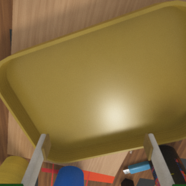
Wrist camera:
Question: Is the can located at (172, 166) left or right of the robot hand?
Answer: Right, I think.

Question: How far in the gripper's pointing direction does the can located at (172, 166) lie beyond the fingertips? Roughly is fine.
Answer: Around 6 centimeters to go.

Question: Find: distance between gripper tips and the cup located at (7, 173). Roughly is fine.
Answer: 23 centimeters.

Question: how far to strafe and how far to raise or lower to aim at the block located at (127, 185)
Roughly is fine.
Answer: 6 centimeters to the right and 22 centimeters down, then it's aligned.

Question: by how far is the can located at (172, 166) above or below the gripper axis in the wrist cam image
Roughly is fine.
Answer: Shift 11 centimeters down to line up.

